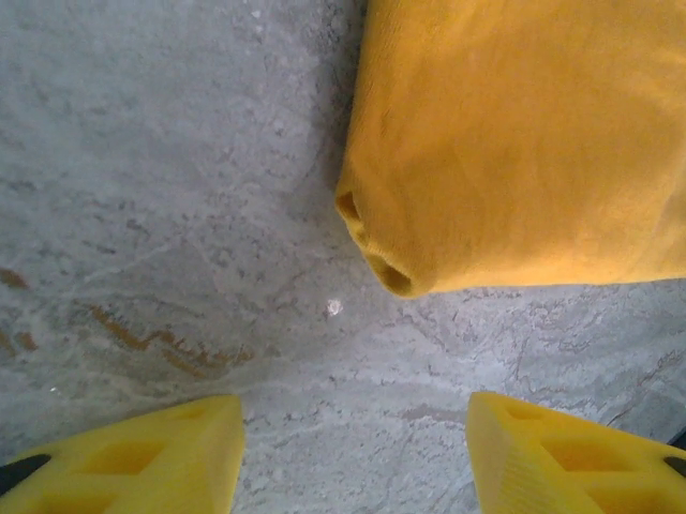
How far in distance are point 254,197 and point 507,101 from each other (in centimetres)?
6.6

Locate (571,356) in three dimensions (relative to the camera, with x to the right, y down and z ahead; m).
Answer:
(0.098, 0.043, 0.182)

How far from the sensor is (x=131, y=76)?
66 mm

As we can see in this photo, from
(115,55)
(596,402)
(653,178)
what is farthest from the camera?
(596,402)

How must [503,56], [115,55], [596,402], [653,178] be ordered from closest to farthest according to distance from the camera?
[115,55] → [503,56] → [653,178] → [596,402]

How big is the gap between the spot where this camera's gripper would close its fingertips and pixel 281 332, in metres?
0.024

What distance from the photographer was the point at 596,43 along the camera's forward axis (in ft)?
0.369

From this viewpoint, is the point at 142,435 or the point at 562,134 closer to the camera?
the point at 142,435

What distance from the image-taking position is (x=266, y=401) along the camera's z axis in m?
0.097

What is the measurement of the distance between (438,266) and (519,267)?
0.026 metres

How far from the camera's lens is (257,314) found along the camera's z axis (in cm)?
9.0

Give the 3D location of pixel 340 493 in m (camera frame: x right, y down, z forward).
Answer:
(-0.002, 0.067, 0.119)

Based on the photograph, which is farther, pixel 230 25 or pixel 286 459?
pixel 286 459

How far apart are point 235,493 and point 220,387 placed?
30mm

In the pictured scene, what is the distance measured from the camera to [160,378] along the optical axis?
8.1 centimetres

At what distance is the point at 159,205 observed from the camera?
7.3 cm

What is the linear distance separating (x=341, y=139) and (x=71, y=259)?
56 millimetres

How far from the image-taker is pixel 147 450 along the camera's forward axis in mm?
71

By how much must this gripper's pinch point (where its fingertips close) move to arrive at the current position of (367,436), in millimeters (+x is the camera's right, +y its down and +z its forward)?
(4, 16, 27)

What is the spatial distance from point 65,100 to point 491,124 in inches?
3.39

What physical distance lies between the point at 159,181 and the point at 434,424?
112 mm

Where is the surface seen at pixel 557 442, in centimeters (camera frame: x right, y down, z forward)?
(3.5, 3.1, 7.0)

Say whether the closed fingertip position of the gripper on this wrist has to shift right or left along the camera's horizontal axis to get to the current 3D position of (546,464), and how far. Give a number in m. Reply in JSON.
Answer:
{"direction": "right", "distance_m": 0.028}

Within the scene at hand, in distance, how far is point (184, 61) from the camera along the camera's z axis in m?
0.070

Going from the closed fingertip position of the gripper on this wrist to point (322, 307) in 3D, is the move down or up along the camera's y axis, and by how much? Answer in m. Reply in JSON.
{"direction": "up", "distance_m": 0.023}

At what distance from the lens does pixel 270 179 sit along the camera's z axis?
0.084 metres

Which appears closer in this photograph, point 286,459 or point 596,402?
point 286,459
